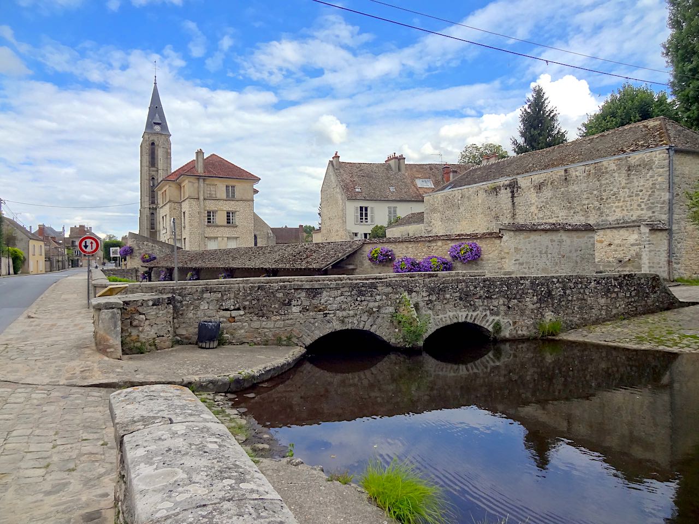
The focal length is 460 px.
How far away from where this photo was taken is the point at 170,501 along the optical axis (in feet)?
5.21

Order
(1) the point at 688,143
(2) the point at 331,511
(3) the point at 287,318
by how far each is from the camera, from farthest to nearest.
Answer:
(1) the point at 688,143 > (3) the point at 287,318 > (2) the point at 331,511

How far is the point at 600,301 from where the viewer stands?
13648 millimetres

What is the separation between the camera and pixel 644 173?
16469 millimetres

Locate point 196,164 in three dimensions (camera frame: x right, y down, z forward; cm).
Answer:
(-1165, -745, 3522)

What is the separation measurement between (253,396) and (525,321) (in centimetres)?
832

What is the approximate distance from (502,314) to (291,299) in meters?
5.92

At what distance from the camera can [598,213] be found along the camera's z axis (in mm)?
18172

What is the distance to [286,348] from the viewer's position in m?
9.82

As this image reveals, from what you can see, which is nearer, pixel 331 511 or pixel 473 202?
pixel 331 511

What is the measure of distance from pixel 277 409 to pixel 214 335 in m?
2.73

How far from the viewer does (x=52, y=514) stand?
306cm

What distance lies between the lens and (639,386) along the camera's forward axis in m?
8.76

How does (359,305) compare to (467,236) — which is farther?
(467,236)

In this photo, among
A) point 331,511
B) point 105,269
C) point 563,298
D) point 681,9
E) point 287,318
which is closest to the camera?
point 331,511

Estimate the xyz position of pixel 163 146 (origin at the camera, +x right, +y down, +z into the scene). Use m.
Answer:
(-19.86, -12.39, 49.47)

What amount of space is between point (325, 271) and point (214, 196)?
2256 cm

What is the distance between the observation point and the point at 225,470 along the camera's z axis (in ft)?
6.10

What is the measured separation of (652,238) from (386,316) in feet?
35.8

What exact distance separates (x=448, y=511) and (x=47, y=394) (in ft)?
15.8

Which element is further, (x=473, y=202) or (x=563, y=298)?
(x=473, y=202)

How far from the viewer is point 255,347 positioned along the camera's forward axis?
9664mm

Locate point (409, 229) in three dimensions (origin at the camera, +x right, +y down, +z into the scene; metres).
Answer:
(3.70, -1.99, 28.42)
